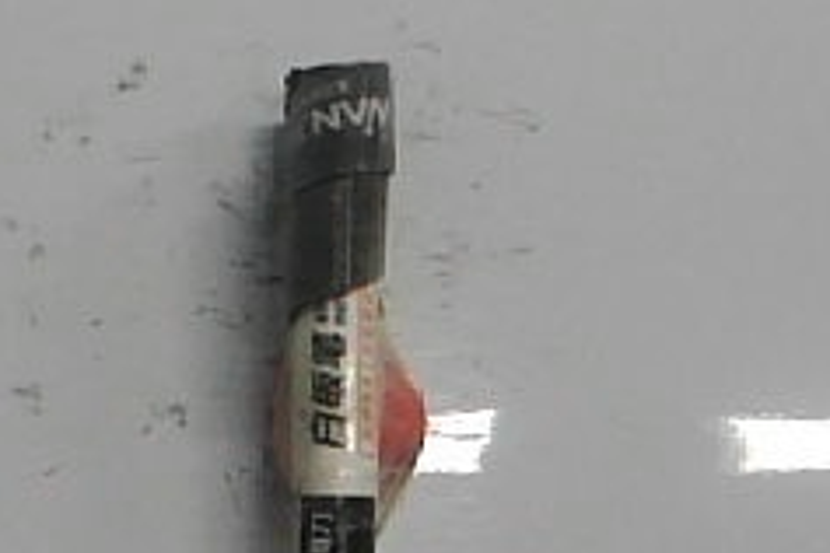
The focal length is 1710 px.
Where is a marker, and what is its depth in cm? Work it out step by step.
Pixel: (337, 141)
Endpoints: (285, 385), (383, 385)
Apparent span = 383 − 285 = 98 px
Real span ≈ 1.8 cm
Distance = focal length × real span / apparent span = 1710 × 1.8 / 98 = 31.4 cm
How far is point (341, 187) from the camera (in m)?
0.311
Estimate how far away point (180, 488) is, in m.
0.334
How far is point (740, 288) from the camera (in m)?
0.336
